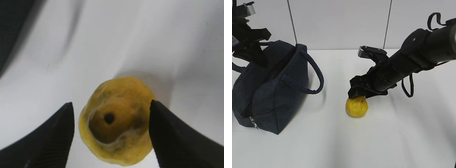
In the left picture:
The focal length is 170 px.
the depth at pixel (x=40, y=93)?
Options: 968 millimetres | 477 millimetres | 235 millimetres
235 millimetres
Compare the depth of pixel (x=5, y=85) and the pear at (x=117, y=123). Which is farther?
Options: the pear at (x=117, y=123) | pixel (x=5, y=85)
pixel (x=5, y=85)
What's the as-the-crow-flies distance from the pear at (x=117, y=123) to pixel (x=216, y=64)?
Options: 73 millimetres | 114 millimetres
114 millimetres
Give the depth of pixel (x=120, y=91) relative to the camera.
Options: 60 millimetres | 118 millimetres
118 millimetres
Tell me the depth offset from pixel (x=164, y=39) to pixel (x=48, y=10).
Options: 58 millimetres | 18 millimetres | 32 millimetres
58 millimetres
